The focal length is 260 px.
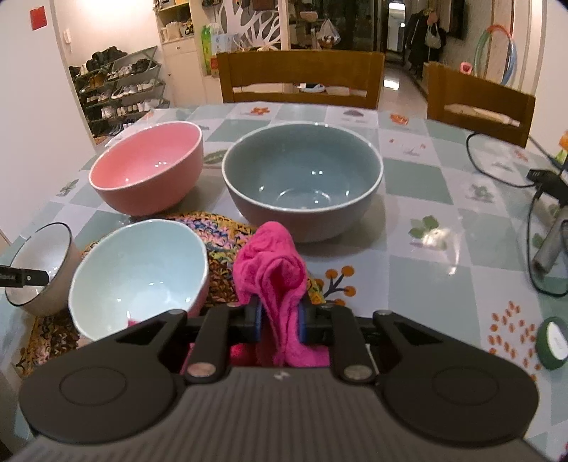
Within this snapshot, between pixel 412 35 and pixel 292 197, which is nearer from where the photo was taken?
pixel 292 197

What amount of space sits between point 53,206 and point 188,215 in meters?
0.326

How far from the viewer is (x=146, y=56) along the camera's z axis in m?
1.934

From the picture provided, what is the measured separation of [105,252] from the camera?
0.203 meters

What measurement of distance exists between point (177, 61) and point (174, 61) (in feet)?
0.136

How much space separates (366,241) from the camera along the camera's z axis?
270mm

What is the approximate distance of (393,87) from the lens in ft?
10.003

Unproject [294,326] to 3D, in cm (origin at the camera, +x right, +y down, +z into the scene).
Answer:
(0.7, 3.9, 10.3)

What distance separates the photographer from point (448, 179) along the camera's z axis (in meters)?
0.337

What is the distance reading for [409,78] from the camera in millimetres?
3445

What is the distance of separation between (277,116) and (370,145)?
11.80 inches

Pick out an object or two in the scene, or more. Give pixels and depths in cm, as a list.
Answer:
- pink cloth [275,267]: 11.0 cm

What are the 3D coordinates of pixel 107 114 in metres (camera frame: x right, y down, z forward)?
(-1.902, -1.304, 2.298)

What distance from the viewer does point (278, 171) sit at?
12.24 inches

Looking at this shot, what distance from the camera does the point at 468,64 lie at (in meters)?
1.837

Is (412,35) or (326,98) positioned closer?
(326,98)

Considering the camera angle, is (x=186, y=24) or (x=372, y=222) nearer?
(x=372, y=222)

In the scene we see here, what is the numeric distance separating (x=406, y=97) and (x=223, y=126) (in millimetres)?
3199
